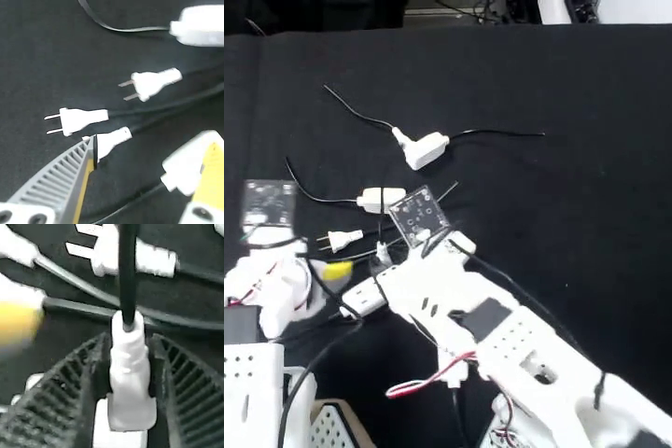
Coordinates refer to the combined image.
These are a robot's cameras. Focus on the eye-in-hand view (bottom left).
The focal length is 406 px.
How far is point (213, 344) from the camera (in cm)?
17.8
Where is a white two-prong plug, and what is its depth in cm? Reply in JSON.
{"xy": [125, 370], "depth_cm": 11.6}
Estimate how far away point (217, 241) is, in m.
0.196
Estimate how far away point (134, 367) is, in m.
0.116
